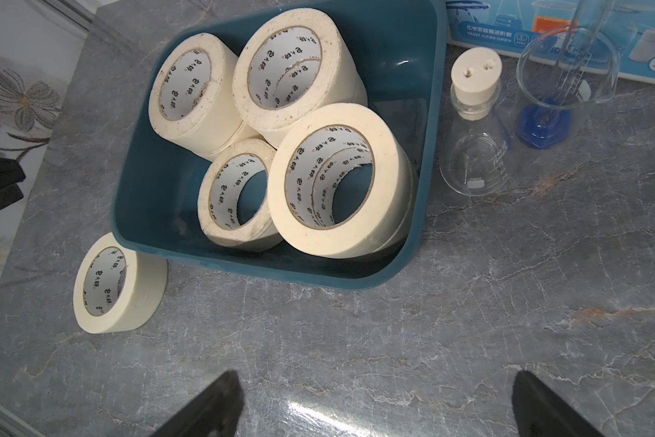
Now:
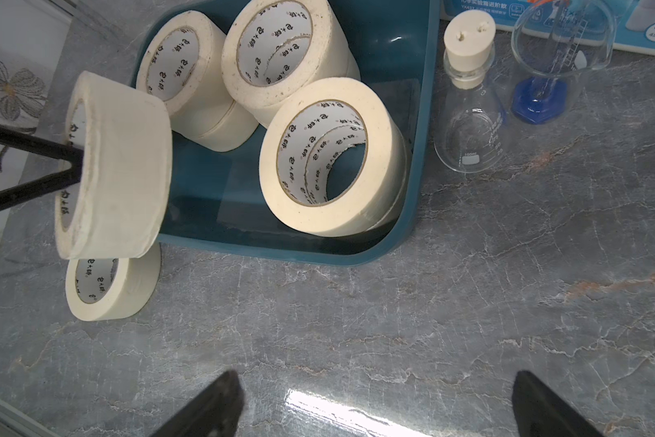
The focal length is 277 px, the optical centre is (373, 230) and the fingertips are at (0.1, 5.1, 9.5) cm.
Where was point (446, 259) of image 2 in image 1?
[450, 281]
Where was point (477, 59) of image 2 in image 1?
[483, 95]
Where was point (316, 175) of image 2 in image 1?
[322, 194]
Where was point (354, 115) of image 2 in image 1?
[361, 140]
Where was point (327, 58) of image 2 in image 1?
[335, 83]
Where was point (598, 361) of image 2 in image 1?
[603, 389]
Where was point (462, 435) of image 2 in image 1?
out of view
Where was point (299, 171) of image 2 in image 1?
[307, 191]
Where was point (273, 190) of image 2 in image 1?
[281, 212]
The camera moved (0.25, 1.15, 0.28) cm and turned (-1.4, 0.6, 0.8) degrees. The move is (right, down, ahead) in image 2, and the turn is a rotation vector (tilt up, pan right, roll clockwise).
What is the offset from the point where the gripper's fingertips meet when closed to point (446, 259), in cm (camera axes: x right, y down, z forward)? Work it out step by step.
Same point in image 1: (450, 281)
Lens distortion: small, but non-square pixels can throw off triangulation
Estimated depth ≈ 24.4 cm
Right of the camera ≈ 6.4 cm
Down from the camera ≈ 2.4 cm
Offset = (right, down, depth) - fingertips = (6.4, 2.4, 24.4) - (0.1, 5.1, 9.5) = (6.3, -2.7, 14.9) cm
Between the fingers? no
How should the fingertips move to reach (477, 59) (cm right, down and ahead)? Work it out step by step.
Same point in image 1: (483, 95)
Lens distortion: small, but non-square pixels can throw off triangulation
Estimated depth ≈ 14.6 cm
Right of the camera ≈ 5.5 cm
Down from the camera ≈ -8.4 cm
Offset = (right, down, depth) - fingertips = (5.5, -8.4, 14.6) - (0.1, 5.1, 9.5) = (5.4, -13.5, 5.1) cm
Between the fingers? no
